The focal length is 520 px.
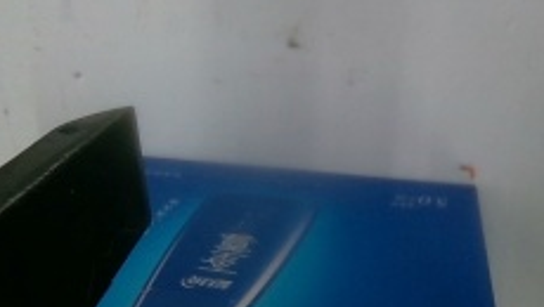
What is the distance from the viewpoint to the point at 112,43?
0.354 m

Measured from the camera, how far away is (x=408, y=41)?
0.295 m

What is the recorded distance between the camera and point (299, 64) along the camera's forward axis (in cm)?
32.0

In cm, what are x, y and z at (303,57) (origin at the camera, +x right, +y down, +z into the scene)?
(2.0, -6.0, 31.8)

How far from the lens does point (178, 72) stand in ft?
1.139

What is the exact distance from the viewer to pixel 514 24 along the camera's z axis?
27.3cm

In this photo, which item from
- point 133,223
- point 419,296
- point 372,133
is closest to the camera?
point 133,223

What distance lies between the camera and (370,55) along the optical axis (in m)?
0.305

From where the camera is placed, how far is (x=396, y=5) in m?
0.289

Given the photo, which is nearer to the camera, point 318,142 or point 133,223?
point 133,223

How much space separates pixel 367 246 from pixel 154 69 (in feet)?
0.615

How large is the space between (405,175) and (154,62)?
181mm

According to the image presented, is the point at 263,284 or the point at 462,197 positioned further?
the point at 462,197

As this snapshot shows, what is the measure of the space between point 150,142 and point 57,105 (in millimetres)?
72

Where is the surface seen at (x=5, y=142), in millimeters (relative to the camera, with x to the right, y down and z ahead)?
(-195, -9, 412)

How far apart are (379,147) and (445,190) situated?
49 mm

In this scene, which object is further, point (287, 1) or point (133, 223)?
point (287, 1)

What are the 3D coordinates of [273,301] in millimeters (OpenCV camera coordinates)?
(1, 61, 222)

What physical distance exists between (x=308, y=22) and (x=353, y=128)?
0.073m

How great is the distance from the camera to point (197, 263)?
251 millimetres

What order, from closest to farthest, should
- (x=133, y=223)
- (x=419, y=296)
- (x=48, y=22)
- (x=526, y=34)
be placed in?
(x=133, y=223) < (x=419, y=296) < (x=526, y=34) < (x=48, y=22)

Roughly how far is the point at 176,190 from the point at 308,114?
0.093m

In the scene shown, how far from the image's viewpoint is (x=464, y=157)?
312 mm
